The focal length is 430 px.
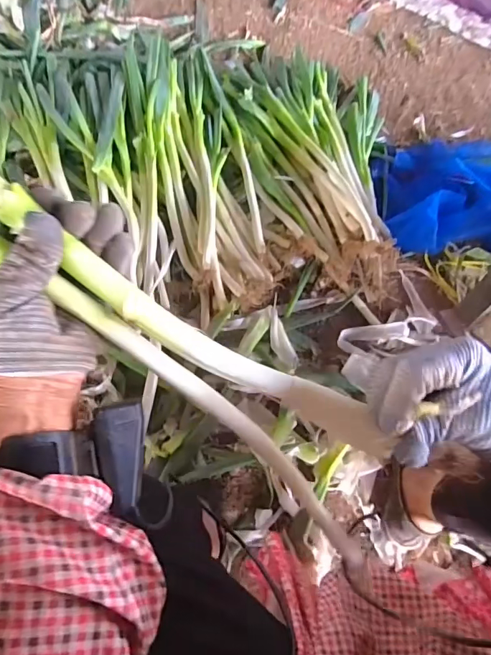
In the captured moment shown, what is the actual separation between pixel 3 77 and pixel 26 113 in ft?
0.472

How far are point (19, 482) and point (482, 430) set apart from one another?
277 millimetres

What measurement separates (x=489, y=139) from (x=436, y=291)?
508 millimetres

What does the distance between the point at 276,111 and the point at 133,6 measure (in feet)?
2.334

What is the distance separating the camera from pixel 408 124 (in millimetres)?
1161

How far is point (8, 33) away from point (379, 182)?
102.9cm

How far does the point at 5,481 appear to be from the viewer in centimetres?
23.1

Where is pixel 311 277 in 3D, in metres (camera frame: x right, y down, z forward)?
(0.143, -0.108, 0.937)

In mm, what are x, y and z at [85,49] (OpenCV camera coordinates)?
(-428, -746, 1157)

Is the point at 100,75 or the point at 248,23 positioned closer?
the point at 100,75

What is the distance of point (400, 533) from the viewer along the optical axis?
711 mm

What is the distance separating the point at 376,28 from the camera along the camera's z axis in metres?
1.355

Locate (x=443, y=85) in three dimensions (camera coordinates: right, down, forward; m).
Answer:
(0.573, -0.700, 1.247)

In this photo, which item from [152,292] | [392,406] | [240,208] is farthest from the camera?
[240,208]

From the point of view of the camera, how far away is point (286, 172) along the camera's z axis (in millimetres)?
1012

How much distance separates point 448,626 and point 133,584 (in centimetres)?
30.2

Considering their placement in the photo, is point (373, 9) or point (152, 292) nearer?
point (152, 292)

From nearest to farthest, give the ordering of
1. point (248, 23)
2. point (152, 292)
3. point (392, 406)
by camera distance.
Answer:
1. point (392, 406)
2. point (152, 292)
3. point (248, 23)

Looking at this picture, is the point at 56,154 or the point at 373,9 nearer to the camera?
the point at 56,154

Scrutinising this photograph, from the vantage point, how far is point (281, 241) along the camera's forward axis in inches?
36.38

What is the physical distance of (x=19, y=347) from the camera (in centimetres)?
26.3

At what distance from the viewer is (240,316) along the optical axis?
2.745ft

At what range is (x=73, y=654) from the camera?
227 millimetres
